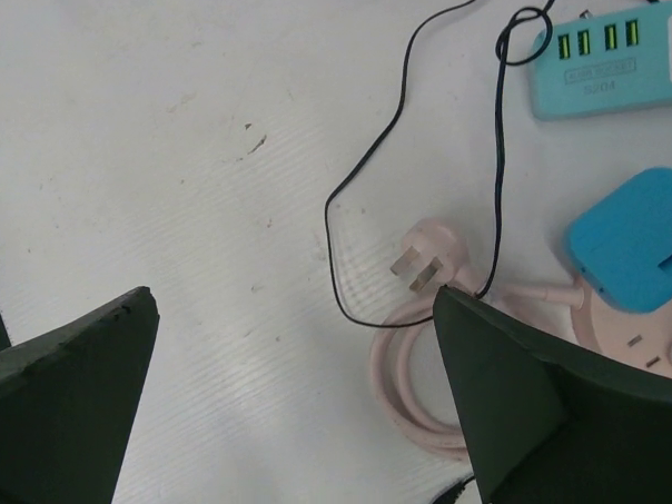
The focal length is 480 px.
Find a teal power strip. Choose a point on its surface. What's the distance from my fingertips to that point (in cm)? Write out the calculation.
Where the fingertips would meet: at (296, 298), depth: about 14.9 cm
Teal power strip: at (668, 52), depth: about 24.2 cm
Ahead = object depth - fingertip depth = 24.2 - 14.9 = 9.3 cm
Right of the fingertips: about 18.9 cm
Down from the fingertips: about -11.4 cm
Straight-line distance = sqrt(ahead^2 + right^2 + down^2) = sqrt(9.3^2 + 18.9^2 + (-11.4)^2) = 24.0 cm
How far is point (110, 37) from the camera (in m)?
0.369
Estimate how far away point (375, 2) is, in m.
0.326
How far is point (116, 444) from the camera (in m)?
0.117
